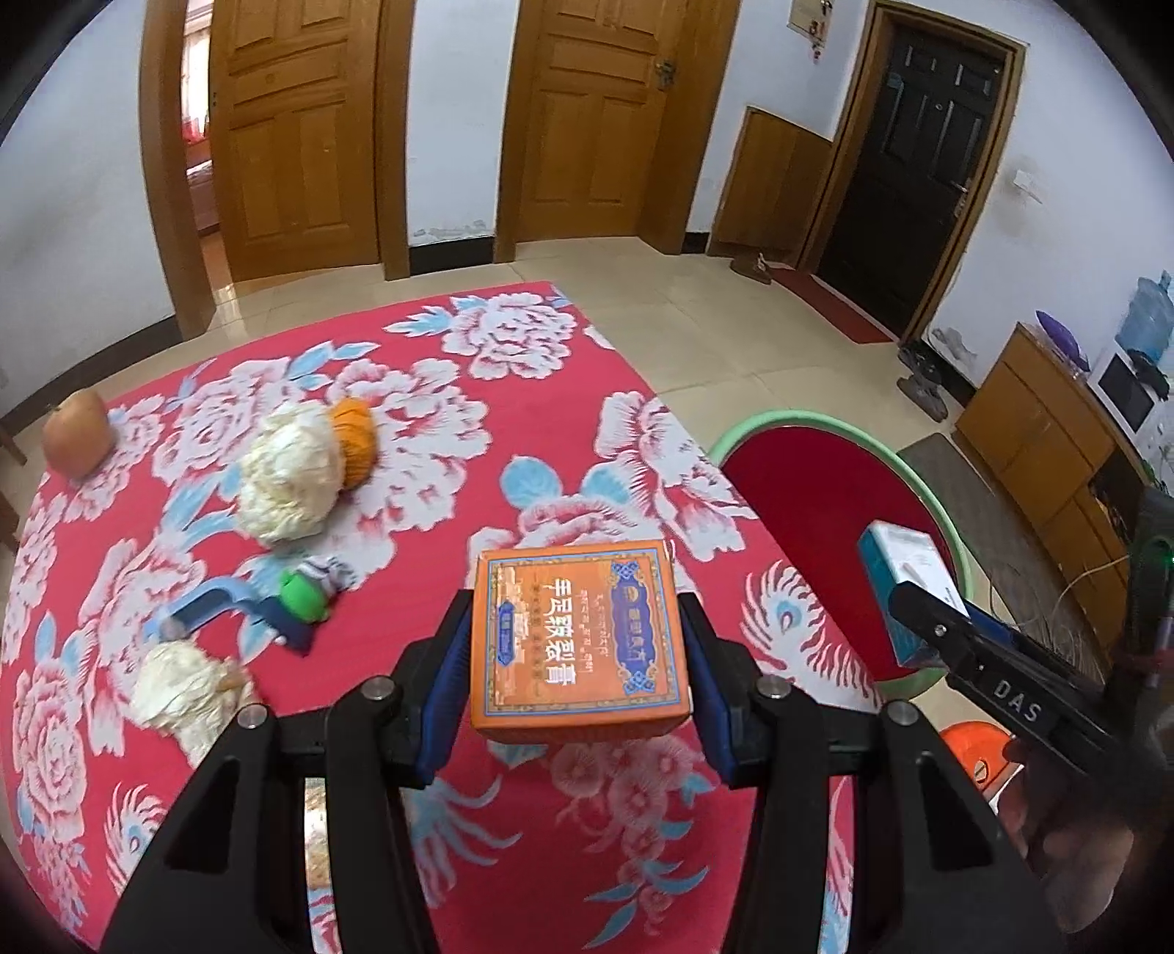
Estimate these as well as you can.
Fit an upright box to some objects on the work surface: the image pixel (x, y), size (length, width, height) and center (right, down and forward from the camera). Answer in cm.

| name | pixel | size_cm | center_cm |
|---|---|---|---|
| green plastic object | [305, 599] | [2.1, 1.7, 2.1] | [-12.4, 5.5, 16.5] |
| white cauliflower | [292, 470] | [5.5, 4.5, 6.0] | [-13.8, 0.6, 18.1] |

